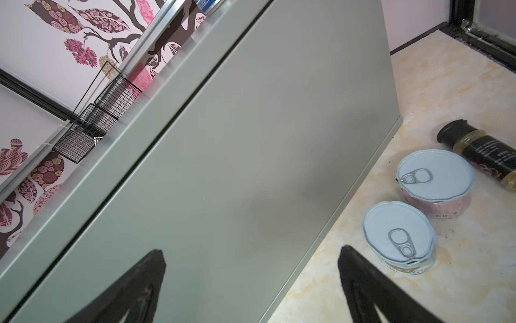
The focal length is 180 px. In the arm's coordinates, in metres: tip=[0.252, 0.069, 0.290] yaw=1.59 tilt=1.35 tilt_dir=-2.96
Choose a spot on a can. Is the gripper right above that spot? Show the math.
Can: at (398, 230)
Where the gripper would land: (372, 321)
Offset right in the image ~ 0.080 m
Offset up in the image ~ 0.072 m
Image right, in the arm's axes = (cos(yaw), sin(yaw)) = (cos(1.59), sin(1.59)) = (-0.019, 1.000)
Image up, in the arm's axes = (-sin(yaw), cos(yaw)) = (-1.000, -0.019)
Move = offset right * image right + offset up * image up = 0.080 * (-0.019, 1.000) + 0.072 * (-1.000, -0.019) = (-0.074, 0.079) m
Goal = tip + move = (0.252, 0.069) + (-0.074, 0.079) = (0.178, 0.148) m
Length of the move = sqrt((-0.074)**2 + 0.079**2) = 0.108 m
Lined up (within 0.02 m)? 0.108 >= 0.02, so no
